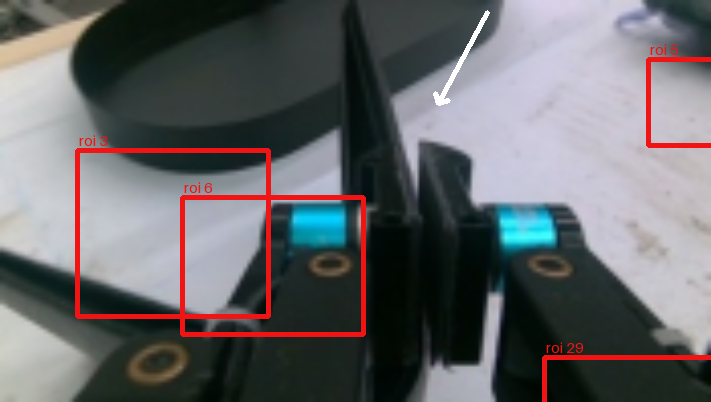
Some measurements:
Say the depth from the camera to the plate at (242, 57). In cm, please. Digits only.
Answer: 31.8
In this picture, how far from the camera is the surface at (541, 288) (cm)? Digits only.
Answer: 6.9
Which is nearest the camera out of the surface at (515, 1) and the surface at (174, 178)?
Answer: surface at (174, 178)
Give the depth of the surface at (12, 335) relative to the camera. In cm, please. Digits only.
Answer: 19.7
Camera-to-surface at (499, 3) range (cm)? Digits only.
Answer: 32.1
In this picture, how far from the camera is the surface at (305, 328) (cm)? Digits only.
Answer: 6.3
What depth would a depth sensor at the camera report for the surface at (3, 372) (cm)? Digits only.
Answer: 18.8
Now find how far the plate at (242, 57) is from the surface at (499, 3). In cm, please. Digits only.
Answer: 16.9
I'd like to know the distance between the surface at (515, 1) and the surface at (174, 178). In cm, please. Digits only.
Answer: 28.3
